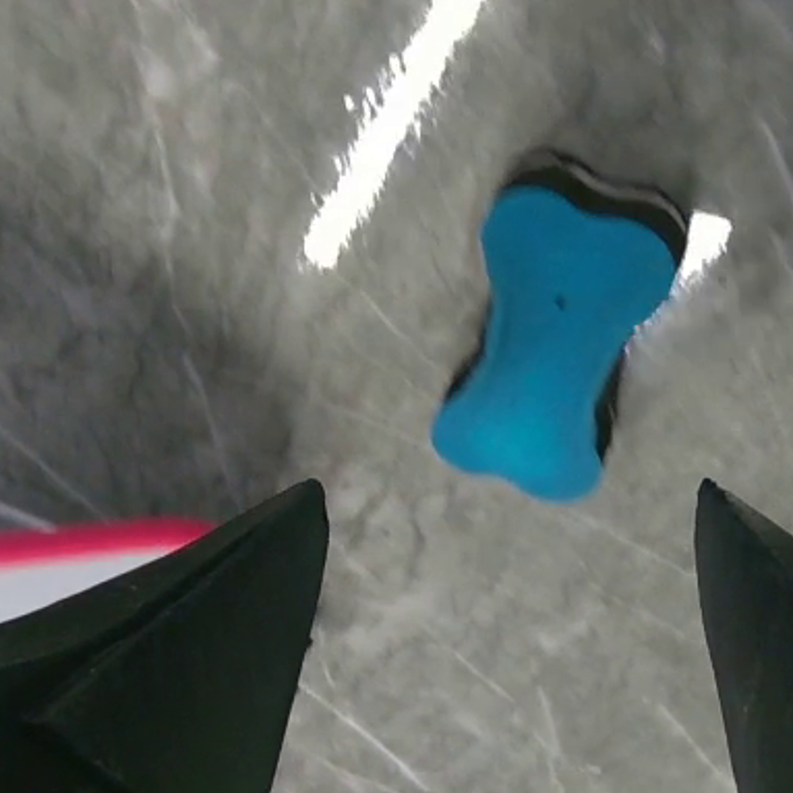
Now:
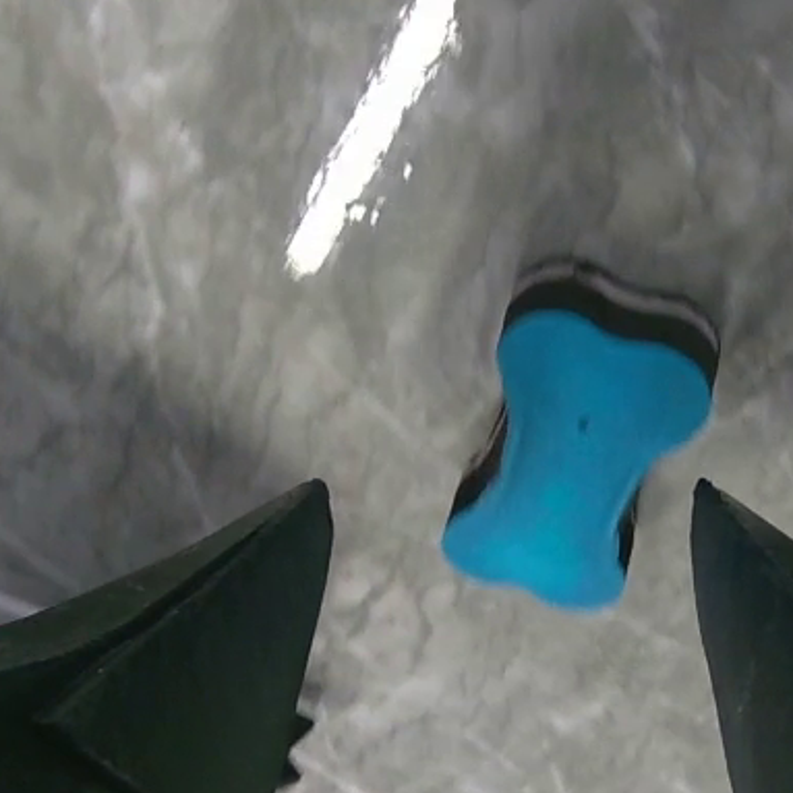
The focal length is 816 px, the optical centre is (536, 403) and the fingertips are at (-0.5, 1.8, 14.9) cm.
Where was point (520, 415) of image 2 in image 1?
[503, 294]
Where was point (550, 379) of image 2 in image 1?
[530, 257]
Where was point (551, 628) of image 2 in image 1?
[537, 539]
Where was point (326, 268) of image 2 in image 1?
[328, 165]
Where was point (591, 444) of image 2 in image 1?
[567, 322]
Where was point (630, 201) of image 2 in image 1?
[605, 94]
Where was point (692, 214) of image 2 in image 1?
[662, 105]
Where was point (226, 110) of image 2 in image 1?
[239, 9]
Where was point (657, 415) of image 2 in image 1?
[628, 290]
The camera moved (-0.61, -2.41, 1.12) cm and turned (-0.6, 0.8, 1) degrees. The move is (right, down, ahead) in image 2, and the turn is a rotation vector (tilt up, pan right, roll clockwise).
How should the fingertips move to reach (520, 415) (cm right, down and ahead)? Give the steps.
In image 1: (503, 294)
Lens distortion: small
Corrected for the turn = (503, 294) rotated by (0.6, -0.8, -1) degrees = (490, 286)
Disparity in y = 286 - 415 = -129 px
Pixels from centre = 286 - 403 = -117 px
Depth = (focal length · move down - pixels from centre · move ahead) / disparity = (816 · (-2.41) - (-117) · 1.12) / (-129) = (-1966.56 - (-131.04)) / (-129) = -1835.52 / (-129) = 14.2 cm
Right of the camera = (x - centre x) · depth / focal length = (520 - 536) · 14.2 / 816 = -0.3 cm
Down from the camera = (y - centre y) · depth / focal length = (415 - 403) · 14.2 / 816 = 0.2 cm
Offset = (right, down, depth) - fingertips = (-0.3, 0.2, 14.2) - (-0.5, 1.8, 14.9) = (0.2, -1.6, -0.7) cm
Between the fingers? maybe
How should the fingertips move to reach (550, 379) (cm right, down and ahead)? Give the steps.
In image 1: (530, 257)
Lens distortion: small
Corrected for the turn = (530, 257) rotated by (0.6, -0.8, -1) degrees = (516, 248)
Disparity in y = 248 - 379 = -131 px
Pixels from centre = 248 - 403 = -155 px
Depth = (focal length · move down - pixels from centre · move ahead) / disparity = (816 · (-2.41) - (-155) · 1.12) / (-131) = (-1966.56 - (-173.6)) / (-131) = -1792.96 / (-131) = 13.7 cm
Right of the camera = (x - centre x) · depth / focal length = (550 - 536) · 13.7 / 816 = 0.2 cm
Down from the camera = (y - centre y) · depth / focal length = (379 - 403) · 13.7 / 816 = -0.4 cm
Offset = (right, down, depth) - fingertips = (0.2, -0.4, 13.7) - (-0.5, 1.8, 14.9) = (0.7, -2.2, -1.2) cm
Between the fingers? no
